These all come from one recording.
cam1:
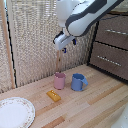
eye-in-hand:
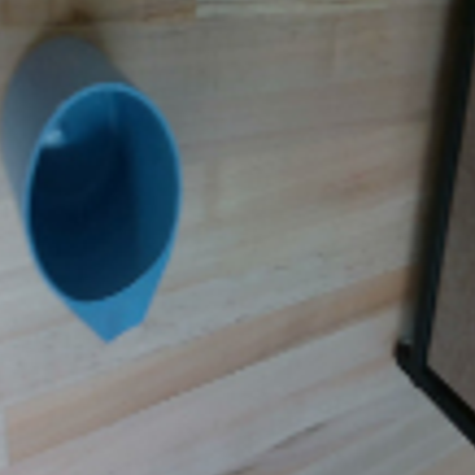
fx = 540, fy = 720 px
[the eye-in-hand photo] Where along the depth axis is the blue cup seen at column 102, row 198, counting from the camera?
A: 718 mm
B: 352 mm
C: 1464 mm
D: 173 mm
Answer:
B
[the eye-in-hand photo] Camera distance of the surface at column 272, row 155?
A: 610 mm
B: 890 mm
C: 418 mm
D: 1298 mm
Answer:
C
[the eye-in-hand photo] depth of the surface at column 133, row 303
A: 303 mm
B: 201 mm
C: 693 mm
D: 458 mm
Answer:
A
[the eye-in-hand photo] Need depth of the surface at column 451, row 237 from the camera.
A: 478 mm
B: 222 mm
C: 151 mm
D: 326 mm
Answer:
A
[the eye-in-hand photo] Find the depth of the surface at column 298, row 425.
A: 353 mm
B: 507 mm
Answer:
B
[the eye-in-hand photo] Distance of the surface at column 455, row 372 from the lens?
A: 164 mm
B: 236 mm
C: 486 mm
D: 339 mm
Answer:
C
